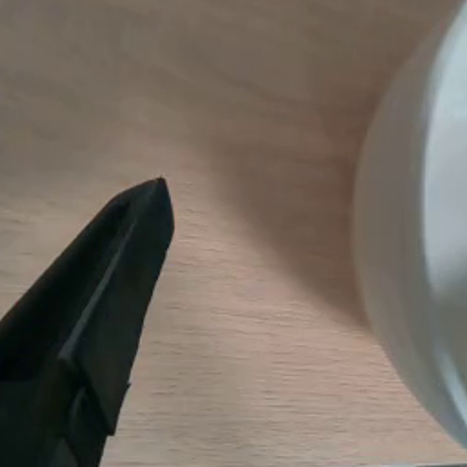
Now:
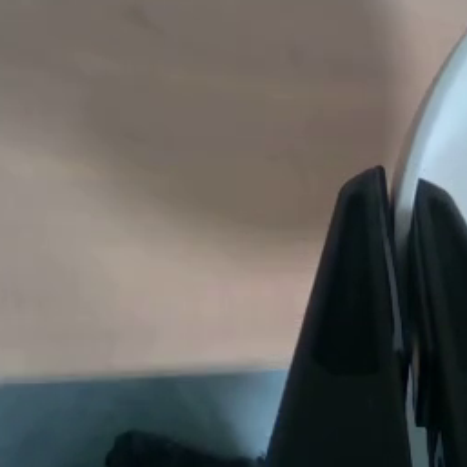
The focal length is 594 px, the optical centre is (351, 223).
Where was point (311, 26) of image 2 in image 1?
[397, 64]
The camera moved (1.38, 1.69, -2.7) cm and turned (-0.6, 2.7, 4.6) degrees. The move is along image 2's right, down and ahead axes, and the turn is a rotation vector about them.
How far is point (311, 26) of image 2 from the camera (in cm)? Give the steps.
Same point in image 1: (397, 64)
Lens distortion: small
With the camera's turn undone = (397, 64) rotated by (0.6, -2.7, -4.6) degrees = (356, 56)
Shift in x = 356 - 311 = 45 px
Pixels from centre = 356 - 351 = 5 px
Depth = (focal length * move right - pixels from centre * move ahead) / shift = (594 * 1.38 - 5 * (-2.7)) / 45 = (819.72 - (-13.5)) / 45 = 833.22 / 45 = 18.5 cm
